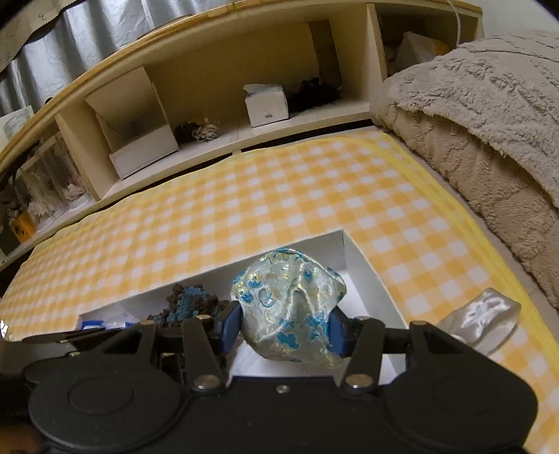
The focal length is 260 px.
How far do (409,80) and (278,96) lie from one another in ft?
0.96

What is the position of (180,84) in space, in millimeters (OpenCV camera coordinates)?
(-291, -436, 577)

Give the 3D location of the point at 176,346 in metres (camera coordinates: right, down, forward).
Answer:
(-0.040, 0.039, 0.085)

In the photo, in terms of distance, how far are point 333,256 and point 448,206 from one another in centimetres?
17.7

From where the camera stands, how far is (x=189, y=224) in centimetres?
37.1

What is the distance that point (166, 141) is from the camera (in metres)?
0.56

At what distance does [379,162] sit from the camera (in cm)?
37.8

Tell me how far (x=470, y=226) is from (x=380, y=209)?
118 millimetres

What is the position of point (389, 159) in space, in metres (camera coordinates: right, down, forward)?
(0.164, -0.131, 0.377)

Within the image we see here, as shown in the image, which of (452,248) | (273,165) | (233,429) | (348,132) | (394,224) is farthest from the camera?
(348,132)

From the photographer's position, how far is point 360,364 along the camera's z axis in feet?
0.21

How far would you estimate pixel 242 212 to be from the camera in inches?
14.24

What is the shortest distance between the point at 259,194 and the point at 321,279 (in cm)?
27.4

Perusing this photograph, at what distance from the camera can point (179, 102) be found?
23.99 inches

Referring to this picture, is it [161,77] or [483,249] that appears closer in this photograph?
[483,249]

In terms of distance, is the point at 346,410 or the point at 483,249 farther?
the point at 483,249

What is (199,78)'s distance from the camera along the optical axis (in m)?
0.58

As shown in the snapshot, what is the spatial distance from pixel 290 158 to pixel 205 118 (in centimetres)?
35.9

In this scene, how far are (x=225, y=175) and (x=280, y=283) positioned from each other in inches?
14.25

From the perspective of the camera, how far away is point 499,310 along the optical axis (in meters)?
0.16

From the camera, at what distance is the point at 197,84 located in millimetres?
592

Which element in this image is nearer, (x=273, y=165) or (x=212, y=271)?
(x=212, y=271)

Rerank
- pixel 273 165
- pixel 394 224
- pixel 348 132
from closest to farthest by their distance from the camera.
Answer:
pixel 394 224, pixel 273 165, pixel 348 132
